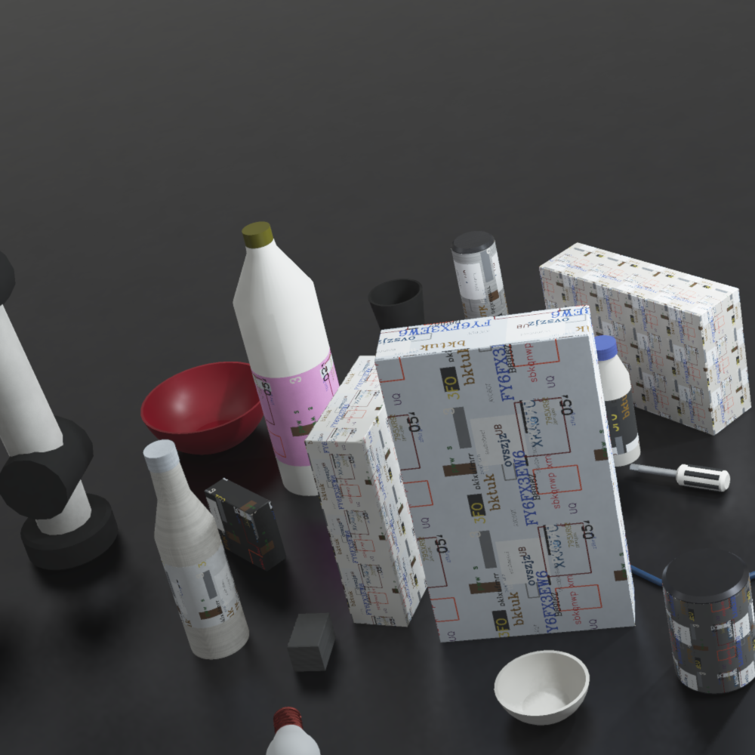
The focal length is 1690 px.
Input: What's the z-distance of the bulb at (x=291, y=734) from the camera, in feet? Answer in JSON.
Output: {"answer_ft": 4.8}
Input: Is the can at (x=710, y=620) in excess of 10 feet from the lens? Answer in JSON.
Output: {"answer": false}
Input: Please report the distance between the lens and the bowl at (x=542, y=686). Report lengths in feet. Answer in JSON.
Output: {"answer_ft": 5.0}
